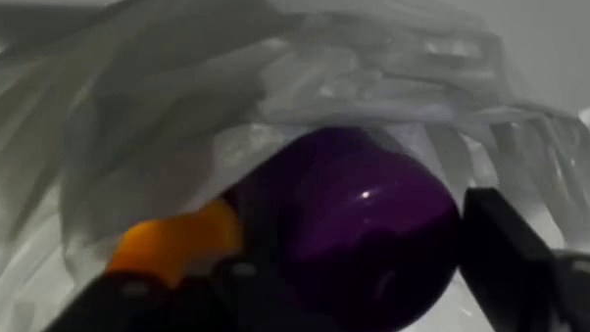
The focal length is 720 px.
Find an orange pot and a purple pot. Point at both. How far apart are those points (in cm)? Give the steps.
Orange pot: pixel (179, 242), depth ≈ 14.1 cm
Purple pot: pixel (369, 218), depth ≈ 15.7 cm
Offset across the image ≈ 4.0 cm
Depth offset = 15.7 − 14.1 = 1.6 cm
Straight-line distance = √(offset across the image² + depth offset²) = √(4.0² + 1.6²) = 4.3 cm
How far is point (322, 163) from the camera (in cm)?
15.6
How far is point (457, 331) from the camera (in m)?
0.264
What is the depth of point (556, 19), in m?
0.223
